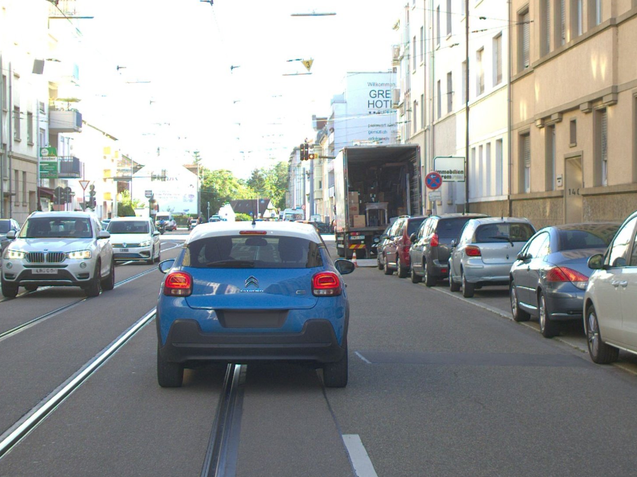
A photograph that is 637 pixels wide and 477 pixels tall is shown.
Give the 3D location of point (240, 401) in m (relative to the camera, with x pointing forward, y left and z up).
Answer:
(12.83, 0.67, -1.39)

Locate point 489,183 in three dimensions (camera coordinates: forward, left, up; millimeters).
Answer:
(52927, -6027, 1915)

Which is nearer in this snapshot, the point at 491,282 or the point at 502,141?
the point at 491,282

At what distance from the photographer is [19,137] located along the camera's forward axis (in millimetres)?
73035

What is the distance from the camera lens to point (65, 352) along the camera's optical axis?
661 inches

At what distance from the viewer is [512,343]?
18.8 meters

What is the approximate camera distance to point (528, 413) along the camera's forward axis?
12248 mm

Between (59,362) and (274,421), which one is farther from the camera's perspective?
(59,362)

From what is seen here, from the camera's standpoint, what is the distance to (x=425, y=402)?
12765mm

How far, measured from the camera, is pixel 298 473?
9180 millimetres

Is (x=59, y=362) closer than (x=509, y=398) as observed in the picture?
No

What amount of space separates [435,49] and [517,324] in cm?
4984

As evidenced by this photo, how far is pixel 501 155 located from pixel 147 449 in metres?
40.9

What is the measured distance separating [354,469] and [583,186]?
1118 inches

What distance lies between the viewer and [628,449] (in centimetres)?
1052

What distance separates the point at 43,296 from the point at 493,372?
15143 millimetres

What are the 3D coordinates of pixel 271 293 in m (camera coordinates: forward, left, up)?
(12.48, 0.39, -0.46)

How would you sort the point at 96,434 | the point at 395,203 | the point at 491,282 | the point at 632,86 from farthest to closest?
1. the point at 395,203
2. the point at 632,86
3. the point at 491,282
4. the point at 96,434

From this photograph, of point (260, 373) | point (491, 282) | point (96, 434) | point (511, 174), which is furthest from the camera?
point (511, 174)

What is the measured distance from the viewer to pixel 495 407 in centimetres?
1243

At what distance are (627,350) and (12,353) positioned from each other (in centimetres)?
672

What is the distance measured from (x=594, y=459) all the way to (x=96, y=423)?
12.1ft

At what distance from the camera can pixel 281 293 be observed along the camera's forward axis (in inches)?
491
